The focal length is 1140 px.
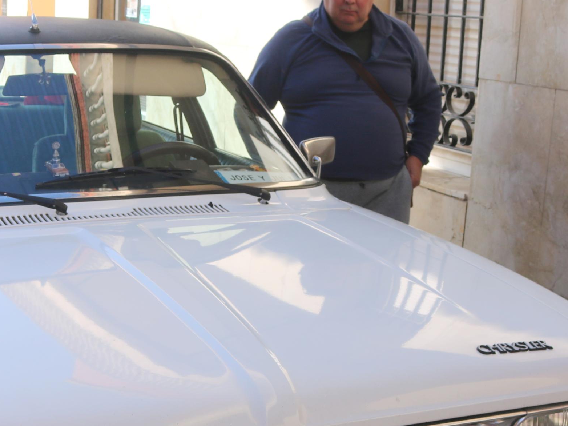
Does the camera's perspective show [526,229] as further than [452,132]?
No

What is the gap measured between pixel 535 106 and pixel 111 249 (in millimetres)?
2613

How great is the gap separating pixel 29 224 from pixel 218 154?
0.87 m

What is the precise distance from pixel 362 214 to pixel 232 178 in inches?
18.6

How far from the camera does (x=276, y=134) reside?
428cm

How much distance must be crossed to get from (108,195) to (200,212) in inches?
12.1

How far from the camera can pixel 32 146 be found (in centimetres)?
372

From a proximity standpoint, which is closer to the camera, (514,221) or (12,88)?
(12,88)

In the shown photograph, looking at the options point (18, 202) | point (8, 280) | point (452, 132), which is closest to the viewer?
point (8, 280)

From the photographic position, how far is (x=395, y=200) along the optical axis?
17.2 feet

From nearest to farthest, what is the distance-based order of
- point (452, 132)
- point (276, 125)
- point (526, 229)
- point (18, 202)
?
point (18, 202), point (276, 125), point (526, 229), point (452, 132)

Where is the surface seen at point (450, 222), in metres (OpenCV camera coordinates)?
(0.88, 0.06, 6.17)

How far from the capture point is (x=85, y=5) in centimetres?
1272

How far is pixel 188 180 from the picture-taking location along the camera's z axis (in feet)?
12.8

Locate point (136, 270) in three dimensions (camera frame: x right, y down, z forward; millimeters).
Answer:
(-403, 156, 3095)

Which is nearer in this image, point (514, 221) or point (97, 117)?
point (97, 117)

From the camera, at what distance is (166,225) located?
11.7ft

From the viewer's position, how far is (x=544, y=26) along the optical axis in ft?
17.0

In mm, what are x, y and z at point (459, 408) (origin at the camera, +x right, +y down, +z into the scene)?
(406, 452, 2660)

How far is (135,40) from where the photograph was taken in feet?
13.6

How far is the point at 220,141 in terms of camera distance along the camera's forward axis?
4131 millimetres

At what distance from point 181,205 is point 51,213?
0.44 metres

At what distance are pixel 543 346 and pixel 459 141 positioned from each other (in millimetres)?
3819
